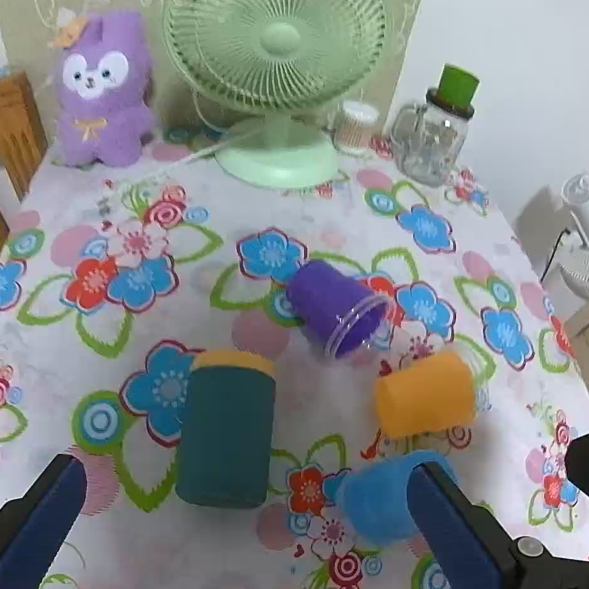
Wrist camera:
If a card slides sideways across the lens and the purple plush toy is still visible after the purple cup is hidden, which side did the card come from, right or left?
right
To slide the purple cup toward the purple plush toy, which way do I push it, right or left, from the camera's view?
left
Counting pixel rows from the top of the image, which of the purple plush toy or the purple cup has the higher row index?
the purple cup
